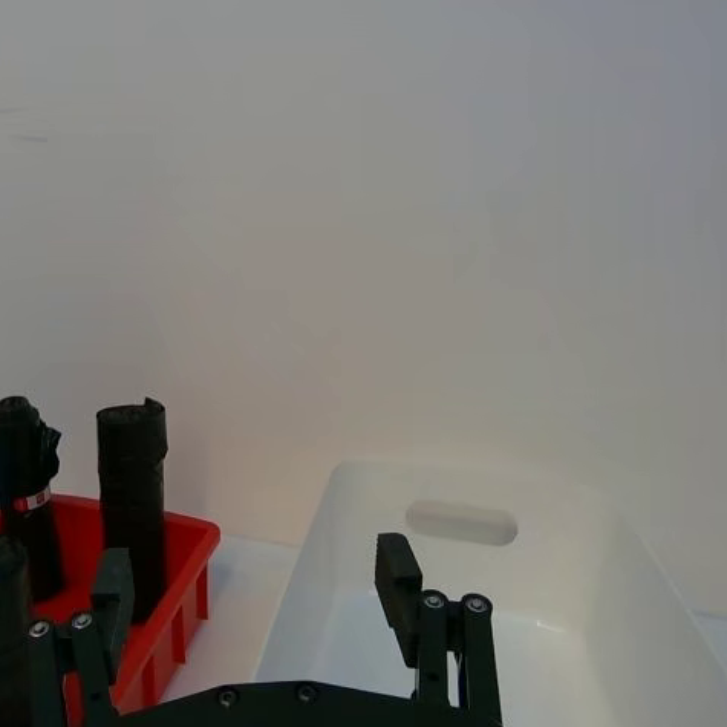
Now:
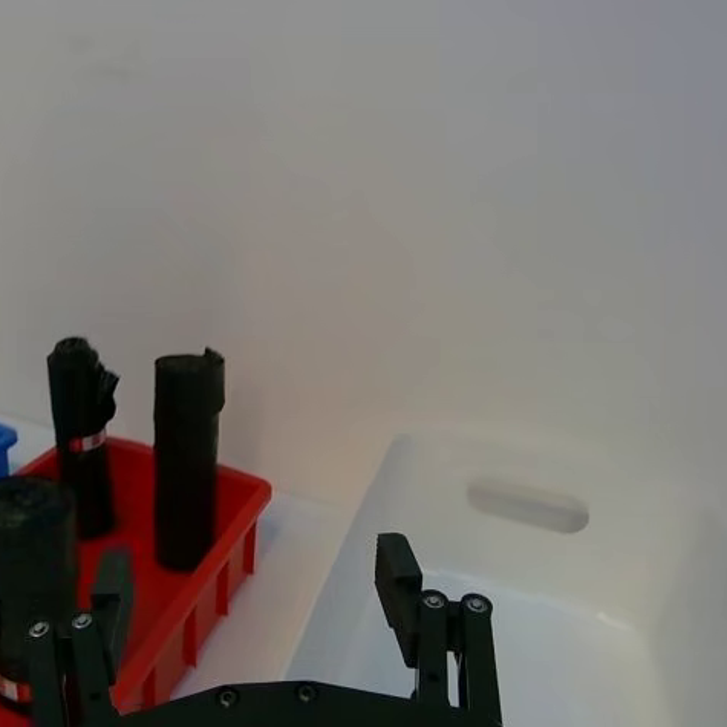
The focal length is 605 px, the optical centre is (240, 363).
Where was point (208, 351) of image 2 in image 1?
[149, 400]
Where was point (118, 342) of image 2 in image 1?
[57, 399]
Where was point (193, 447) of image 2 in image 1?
[140, 496]
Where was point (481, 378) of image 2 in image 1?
[408, 407]
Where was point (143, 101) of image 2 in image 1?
[69, 165]
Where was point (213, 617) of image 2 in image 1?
[171, 666]
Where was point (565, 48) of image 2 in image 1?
[450, 108]
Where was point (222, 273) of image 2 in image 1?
[157, 324]
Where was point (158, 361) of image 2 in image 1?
[99, 414]
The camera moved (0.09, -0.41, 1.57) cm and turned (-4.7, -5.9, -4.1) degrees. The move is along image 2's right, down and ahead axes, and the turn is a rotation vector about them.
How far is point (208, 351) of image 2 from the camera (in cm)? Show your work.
Match in image 1: (149, 400)
Lens distortion: small
With the camera's turn undone = (149, 400) rotated by (4.7, 5.9, 4.1) degrees = (211, 346)
Shift in y = 346 - 351 = -5 px, too small to triangulate
Depth ≈ 43.1 cm
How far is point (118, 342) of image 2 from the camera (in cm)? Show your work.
Match in image 1: (57, 399)
Lens distortion: small
With the camera's turn undone = (57, 399) rotated by (4.7, 5.9, 4.1) degrees = (123, 338)
Shift in x = 123 - 118 = 5 px, too small to triangulate
Depth ≈ 58.2 cm
